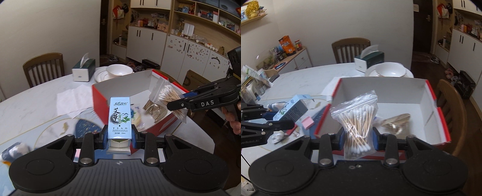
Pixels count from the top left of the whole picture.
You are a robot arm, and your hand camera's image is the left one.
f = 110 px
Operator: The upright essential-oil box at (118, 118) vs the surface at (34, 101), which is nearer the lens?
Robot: upright essential-oil box at (118, 118)
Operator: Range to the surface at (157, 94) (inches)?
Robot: 9.3
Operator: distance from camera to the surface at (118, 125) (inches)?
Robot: 5.4
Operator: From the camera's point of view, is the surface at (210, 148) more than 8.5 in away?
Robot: yes
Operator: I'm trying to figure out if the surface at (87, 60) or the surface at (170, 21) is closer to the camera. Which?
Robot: surface at (87, 60)
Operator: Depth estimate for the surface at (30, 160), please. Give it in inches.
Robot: 1.8
